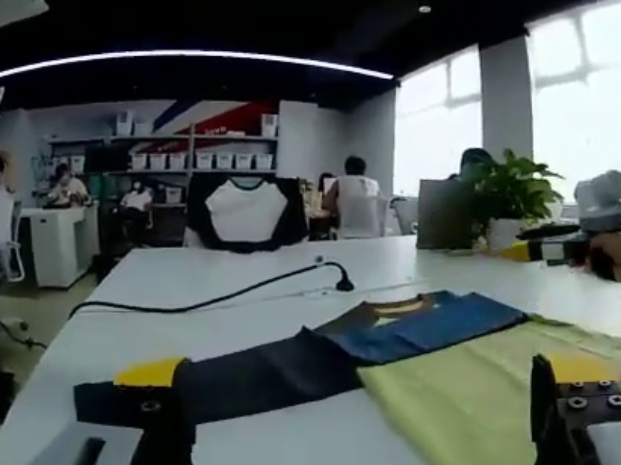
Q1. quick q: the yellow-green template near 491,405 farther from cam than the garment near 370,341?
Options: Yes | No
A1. No

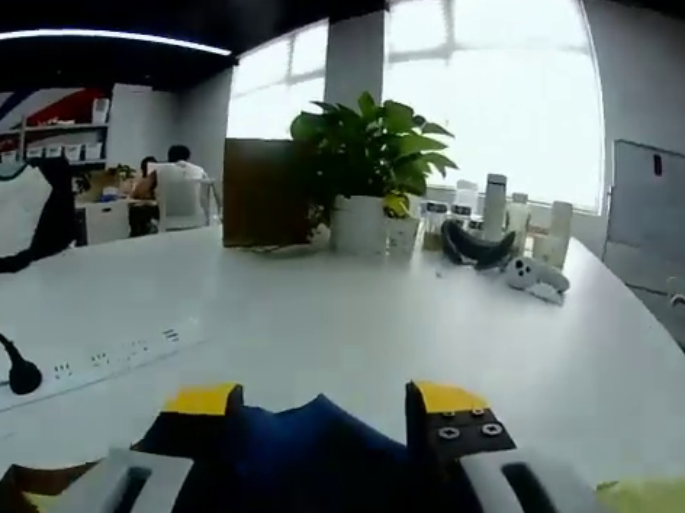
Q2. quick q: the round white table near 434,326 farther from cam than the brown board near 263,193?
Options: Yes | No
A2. No

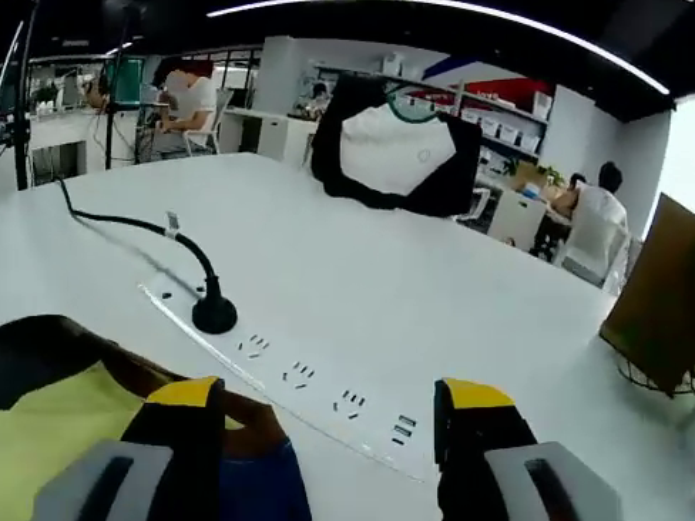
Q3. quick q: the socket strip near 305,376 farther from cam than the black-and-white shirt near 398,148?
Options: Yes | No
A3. No

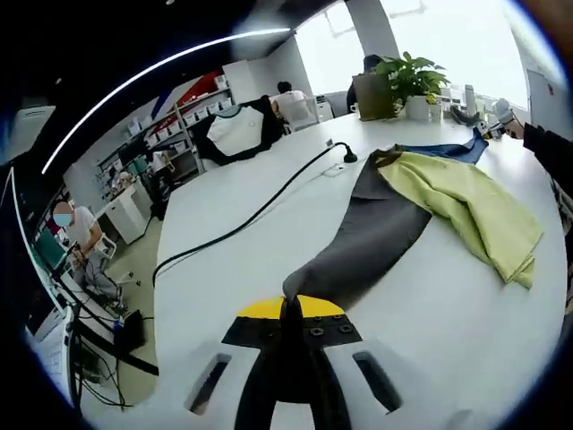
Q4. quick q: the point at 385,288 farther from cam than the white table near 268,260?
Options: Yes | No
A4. No

